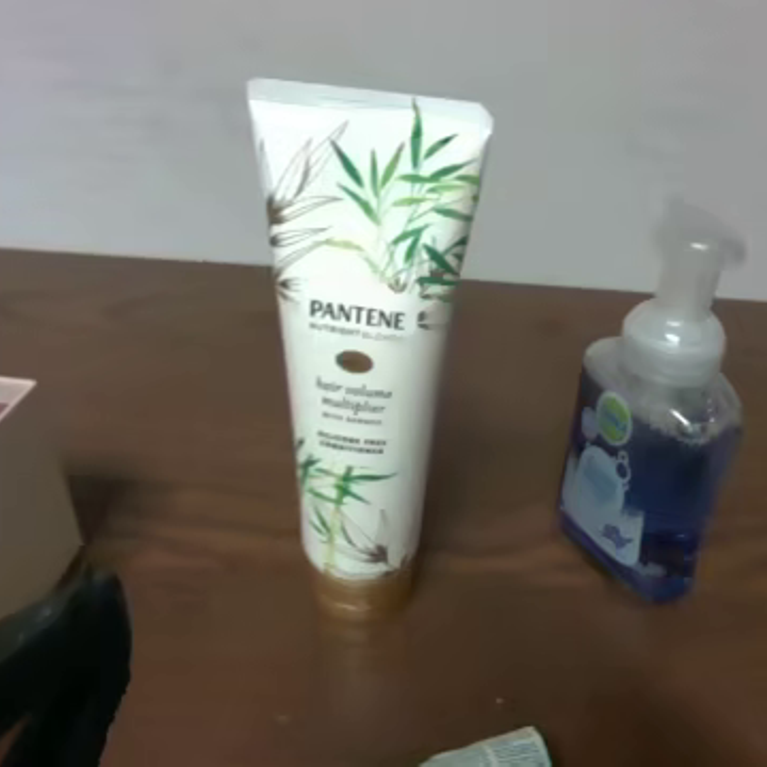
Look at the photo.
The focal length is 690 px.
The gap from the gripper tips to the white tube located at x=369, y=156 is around 158mm.
